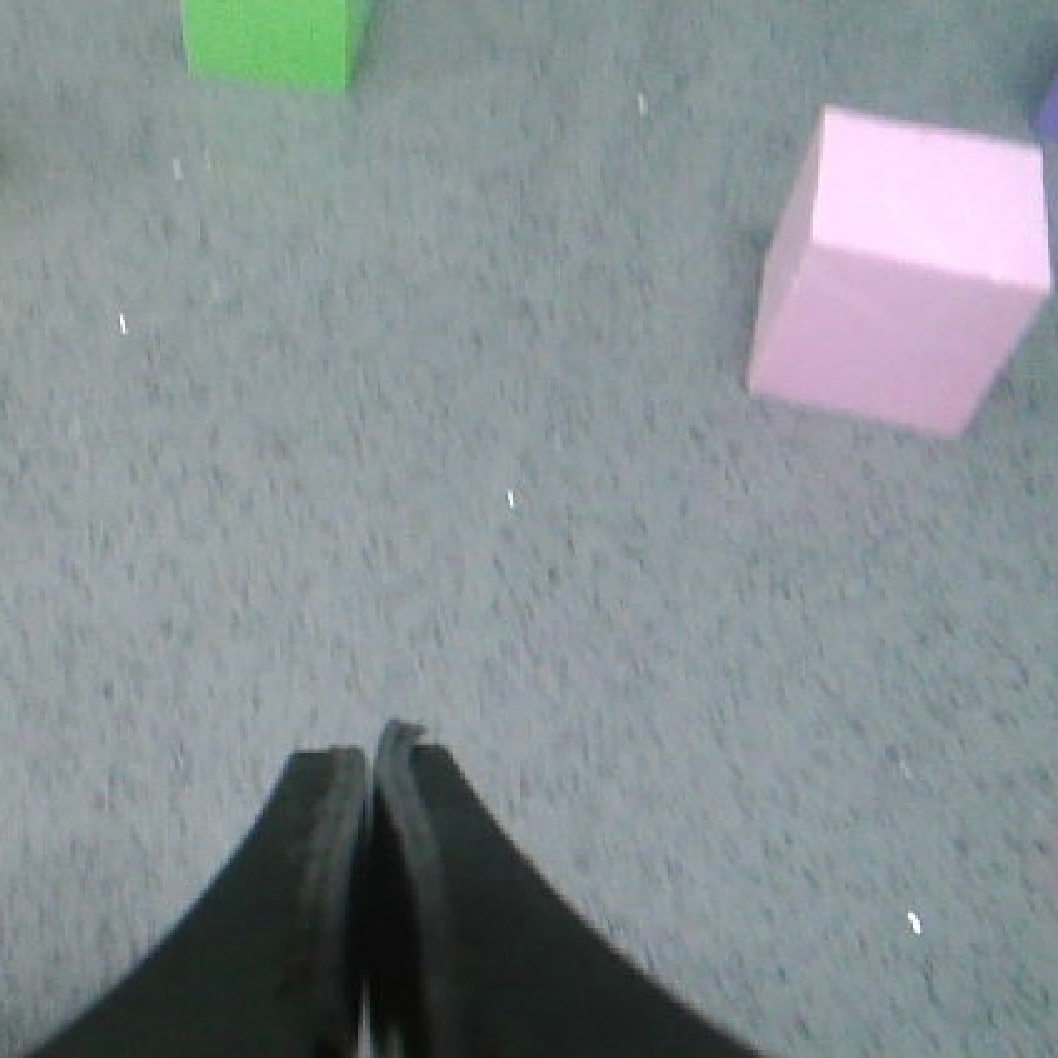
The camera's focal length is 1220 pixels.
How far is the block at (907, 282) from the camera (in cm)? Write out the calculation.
Real size ≈ 8.3 cm
Edge pixels: (879, 418), (939, 129)
Size in pixels = √((939 − 879)² + (418 − 129)²) = 295 px
Distance = focal length × real size ÷ size in pixels = 1220 × 8.3 ÷ 295 = 34.3 cm
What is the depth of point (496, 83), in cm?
46.5
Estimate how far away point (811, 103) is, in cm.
46.3
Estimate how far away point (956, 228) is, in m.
0.332
